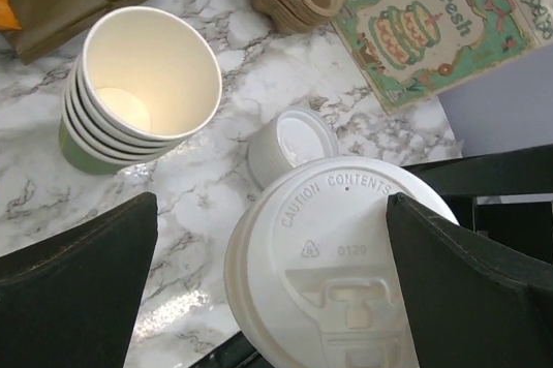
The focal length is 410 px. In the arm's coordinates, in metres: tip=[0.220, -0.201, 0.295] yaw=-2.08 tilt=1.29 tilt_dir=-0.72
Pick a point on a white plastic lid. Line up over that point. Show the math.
White plastic lid: pixel (333, 270)
Going straight down, the gripper lands at: (248, 209)
Error right in the picture ≈ 0.028 m
Error up in the picture ≈ -0.023 m
Picture right, in the arm's axes = (cos(yaw), sin(yaw)) = (cos(-2.08), sin(-2.08)) = (-0.487, -0.873)
Picture up, in the arm's axes = (-sin(yaw), cos(yaw)) = (0.873, -0.487)
Move = error right * picture right + error up * picture up = 0.028 * (-0.487, -0.873) + (-0.023) * (0.873, -0.487) = (-0.034, -0.013) m
New position = tip + move = (0.220, -0.201) + (-0.034, -0.013) = (0.186, -0.214) m
Distance to move = sqrt((-0.034)^2 + (-0.013)^2) = 0.036 m
Lined up to begin with (within 0.02 m)? 0.036 >= 0.02, so no
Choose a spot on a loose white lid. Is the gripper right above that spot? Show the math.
Loose white lid: pixel (312, 254)
Going straight down, the gripper lands at: (248, 209)
Error right in the picture ≈ 0.021 m
Error up in the picture ≈ -0.018 m
Picture right, in the arm's axes = (cos(yaw), sin(yaw)) = (cos(-2.08), sin(-2.08)) = (-0.487, -0.873)
Picture up, in the arm's axes = (-sin(yaw), cos(yaw)) = (0.873, -0.487)
Move = error right * picture right + error up * picture up = 0.021 * (-0.487, -0.873) + (-0.018) * (0.873, -0.487) = (-0.026, -0.010) m
New position = tip + move = (0.220, -0.201) + (-0.026, -0.010) = (0.194, -0.211) m
Distance to move = sqrt((-0.026)^2 + (-0.010)^2) = 0.028 m
Lined up (within 0.02 m)? 0.028 >= 0.02, so no
